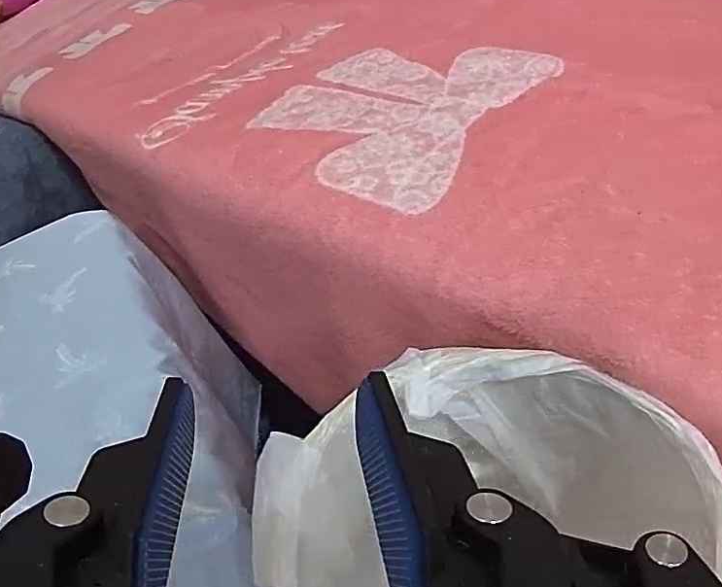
Prompt: Camera distance of the spot at (626, 360)? Roughly is fine. Reply in plain English.
Response: The depth of the spot at (626, 360) is 32 centimetres.

Prompt: Camera distance of the spot at (302, 379)? Roughly is fine. Reply in plain English.
Response: The depth of the spot at (302, 379) is 56 centimetres.

Prompt: Camera distance of the spot at (257, 60)? Roughly is fine. Reply in plain English.
Response: The depth of the spot at (257, 60) is 64 centimetres.

Prompt: Camera distance of the spot at (505, 250)? Roughly is fine. Reply in plain English.
Response: The depth of the spot at (505, 250) is 38 centimetres.

Prompt: Camera distance of the spot at (631, 180)? Roughly is fine. Reply in plain English.
Response: The depth of the spot at (631, 180) is 41 centimetres.

Prompt: Camera distance of the spot at (712, 231)? Roughly is fine. Reply in plain English.
Response: The depth of the spot at (712, 231) is 36 centimetres.

Prompt: The spot at (324, 473) is how far from the camera? Roughly is fine. Reply in plain English.
Response: Measured from the camera, the spot at (324, 473) is 33 centimetres away.

